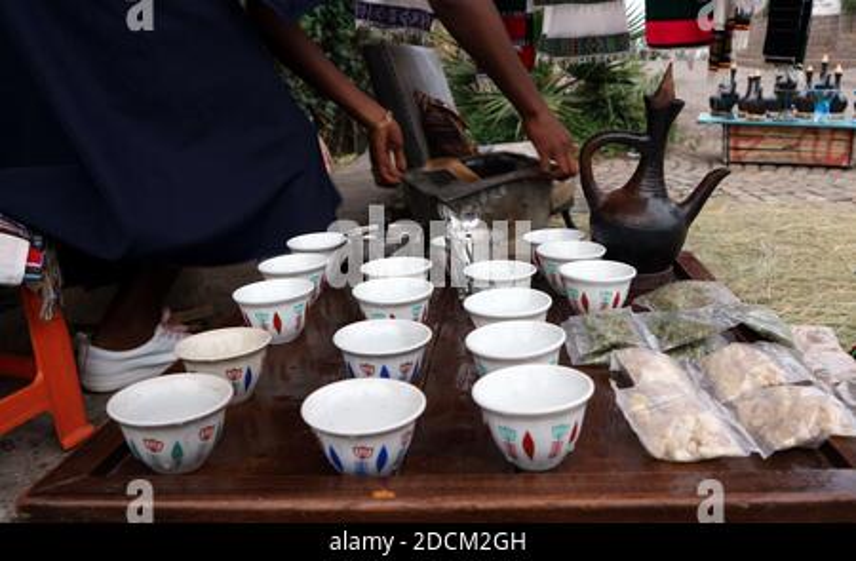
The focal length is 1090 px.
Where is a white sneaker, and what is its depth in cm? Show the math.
Location: (128, 360)
Opposite edges: (80, 377), (189, 333)
Span in pixels = √((189 − 80)² + (377 − 333)²) = 118 px
True span ≈ 12.2 cm
Depth = focal length × true span / span in pixels = 1090 × 12.2 / 118 = 112.7 cm
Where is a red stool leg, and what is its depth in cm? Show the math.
Location: (58, 371)
Opposite edges: (31, 291), (77, 444)
Span in pixels = √((77 − 31)² + (444 − 291)²) = 160 px
True span ≈ 14.5 cm
Depth = focal length × true span / span in pixels = 1090 × 14.5 / 160 = 98.8 cm
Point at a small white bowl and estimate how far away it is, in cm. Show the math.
Location: (172, 419)
Opposite edges: (122, 430), (225, 409)
Span in pixels = √((225 − 122)² + (430 − 409)²) = 105 px
True span ≈ 6.6 cm
Depth = focal length × true span / span in pixels = 1090 × 6.6 / 105 = 68.5 cm
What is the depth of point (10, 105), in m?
1.06
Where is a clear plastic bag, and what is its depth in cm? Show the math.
Location: (680, 425)
Opposite edges: (617, 400), (752, 451)
Span in pixels = √((752 − 617)² + (451 − 400)²) = 144 px
True span ≈ 9.1 cm
Depth = focal length × true span / span in pixels = 1090 × 9.1 / 144 = 68.9 cm
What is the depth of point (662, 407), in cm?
70.2
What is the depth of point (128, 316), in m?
1.14
